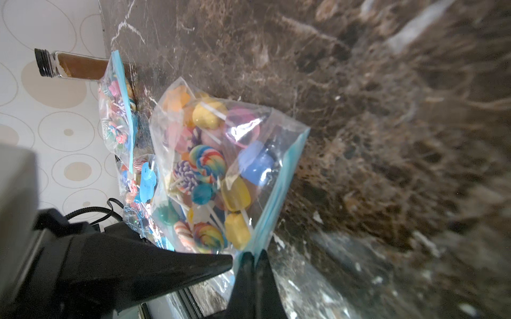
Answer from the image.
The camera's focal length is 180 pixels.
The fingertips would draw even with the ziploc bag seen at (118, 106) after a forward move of 219 millimetres.
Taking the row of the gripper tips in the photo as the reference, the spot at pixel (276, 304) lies below it.
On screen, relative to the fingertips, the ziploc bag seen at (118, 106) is higher.
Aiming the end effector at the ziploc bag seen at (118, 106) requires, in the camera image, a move up.
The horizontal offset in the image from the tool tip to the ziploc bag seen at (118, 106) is 216 millimetres left.
